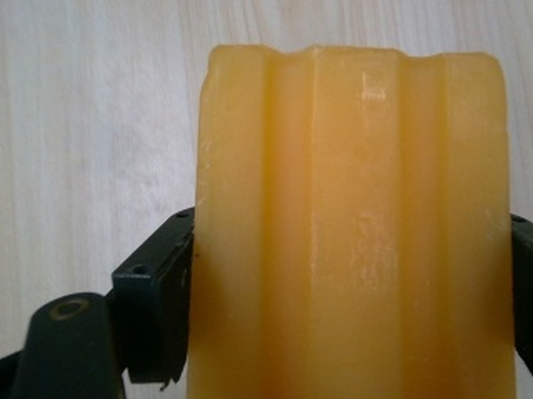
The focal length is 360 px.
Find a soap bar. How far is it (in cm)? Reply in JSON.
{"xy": [350, 296], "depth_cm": 7.3}
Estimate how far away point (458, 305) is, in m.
0.07
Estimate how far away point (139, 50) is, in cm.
17.3
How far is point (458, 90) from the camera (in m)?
0.08
